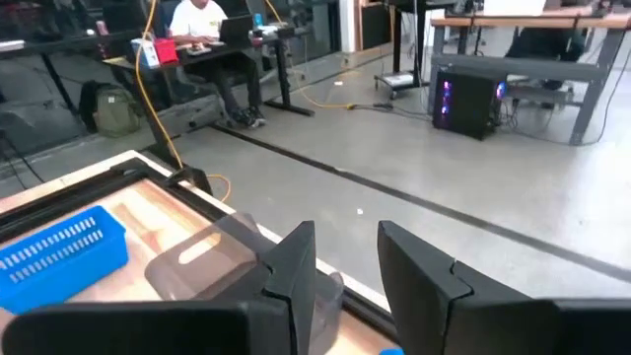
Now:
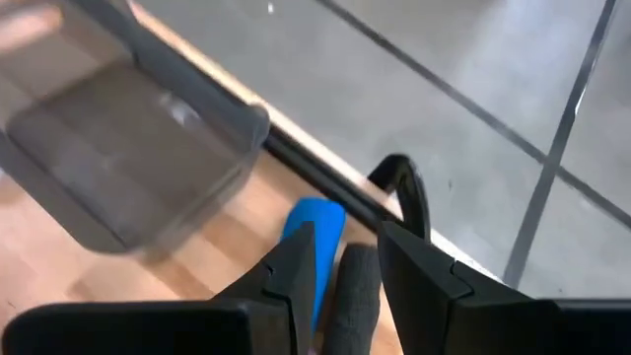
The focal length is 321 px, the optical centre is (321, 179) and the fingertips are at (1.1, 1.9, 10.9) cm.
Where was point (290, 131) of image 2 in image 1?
[360, 291]
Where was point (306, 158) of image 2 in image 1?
[374, 310]
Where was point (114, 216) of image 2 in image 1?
out of view
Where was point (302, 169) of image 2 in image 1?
[373, 320]
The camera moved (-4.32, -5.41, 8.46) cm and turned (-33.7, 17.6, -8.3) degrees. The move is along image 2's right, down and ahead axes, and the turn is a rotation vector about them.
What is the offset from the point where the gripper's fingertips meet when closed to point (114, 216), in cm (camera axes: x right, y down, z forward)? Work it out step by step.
Match in image 1: out of view, so can't triangulate
Estimated depth ≈ 25.2 cm
Right of the camera ≈ -16.5 cm
Down from the camera ≈ 3.0 cm
Offset = (right, down, depth) - fingertips = (-16.5, 3.0, 25.2) - (1.1, 1.9, 10.9) = (-17.6, 1.1, 14.3) cm
Would the fingertips close on that exact spot? no
